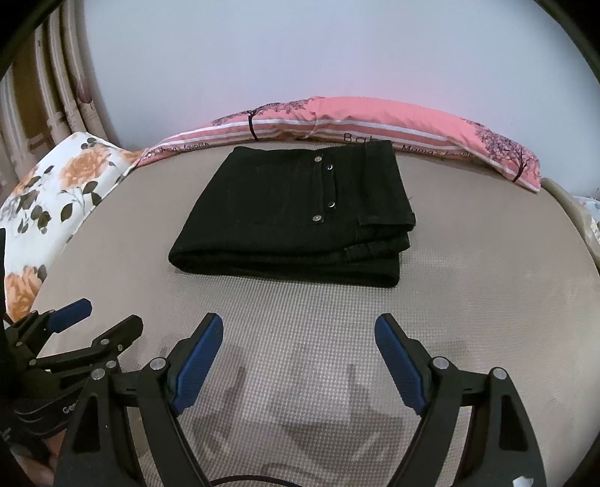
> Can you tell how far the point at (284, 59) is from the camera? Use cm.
43.5
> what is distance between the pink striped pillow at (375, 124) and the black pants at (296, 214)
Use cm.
25.6
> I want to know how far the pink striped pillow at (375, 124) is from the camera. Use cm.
35.3
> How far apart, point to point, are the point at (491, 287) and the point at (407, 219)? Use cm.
14.0
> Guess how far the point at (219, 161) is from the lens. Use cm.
43.0
